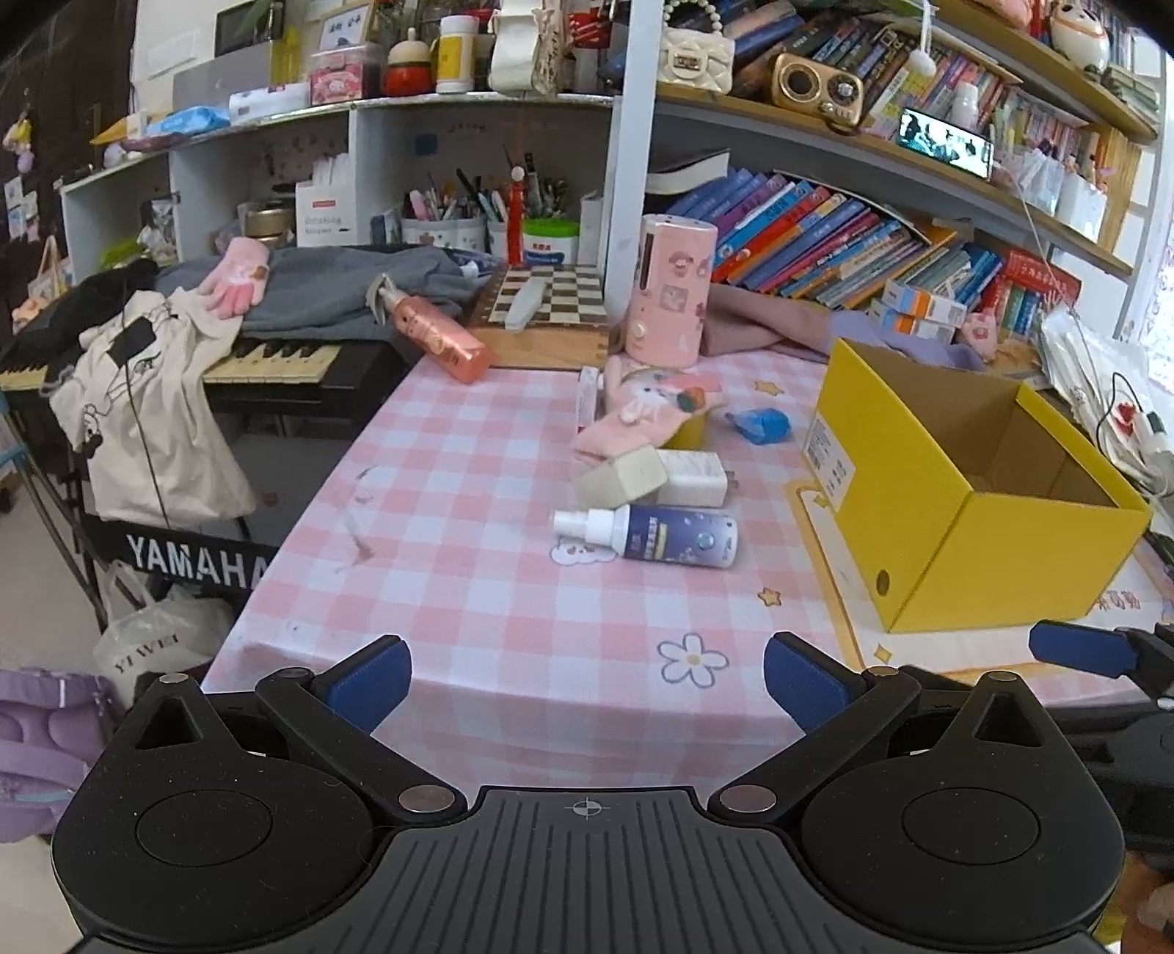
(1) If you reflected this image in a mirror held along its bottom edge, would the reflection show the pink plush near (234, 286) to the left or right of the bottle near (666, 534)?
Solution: left
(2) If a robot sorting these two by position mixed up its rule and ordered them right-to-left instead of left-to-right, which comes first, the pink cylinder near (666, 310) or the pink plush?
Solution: the pink cylinder
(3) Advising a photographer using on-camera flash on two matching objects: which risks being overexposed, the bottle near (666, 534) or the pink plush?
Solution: the bottle
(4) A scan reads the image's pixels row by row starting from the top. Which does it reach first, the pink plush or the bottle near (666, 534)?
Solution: the pink plush
